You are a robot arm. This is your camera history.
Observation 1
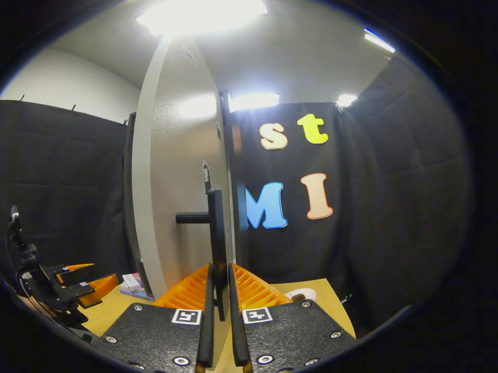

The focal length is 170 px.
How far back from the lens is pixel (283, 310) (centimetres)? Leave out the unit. 5.8
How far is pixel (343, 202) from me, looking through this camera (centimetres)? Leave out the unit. 94.2
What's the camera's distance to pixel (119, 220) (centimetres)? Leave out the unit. 82.2
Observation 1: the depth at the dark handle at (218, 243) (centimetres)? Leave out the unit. 11.6
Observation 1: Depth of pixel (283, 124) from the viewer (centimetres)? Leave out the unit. 112.7
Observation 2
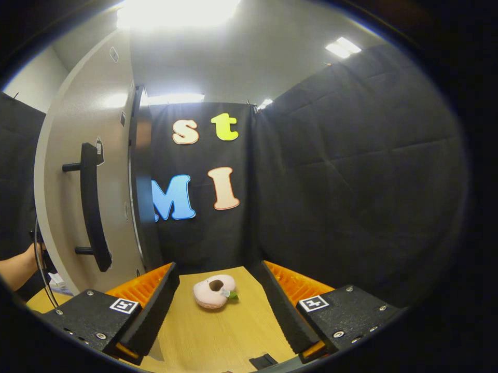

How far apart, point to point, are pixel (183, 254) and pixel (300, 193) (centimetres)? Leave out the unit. 80.0
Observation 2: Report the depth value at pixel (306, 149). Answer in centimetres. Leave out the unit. 85.7
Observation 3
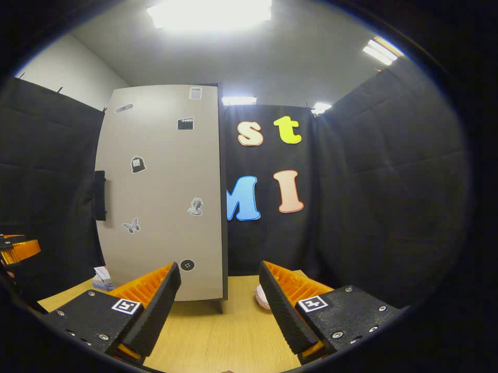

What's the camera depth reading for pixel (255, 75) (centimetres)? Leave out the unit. 194.1
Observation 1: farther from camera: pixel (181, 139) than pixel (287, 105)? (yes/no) No.
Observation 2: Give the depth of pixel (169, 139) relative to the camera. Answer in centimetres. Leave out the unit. 100.7
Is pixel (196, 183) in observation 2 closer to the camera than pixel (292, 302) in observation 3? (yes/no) No.
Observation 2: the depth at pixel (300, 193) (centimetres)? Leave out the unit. 86.7
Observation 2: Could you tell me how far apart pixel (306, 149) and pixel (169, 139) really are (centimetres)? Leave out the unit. 88.9
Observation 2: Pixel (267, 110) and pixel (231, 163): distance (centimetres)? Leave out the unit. 53.6
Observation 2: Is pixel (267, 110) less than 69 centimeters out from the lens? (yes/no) No.
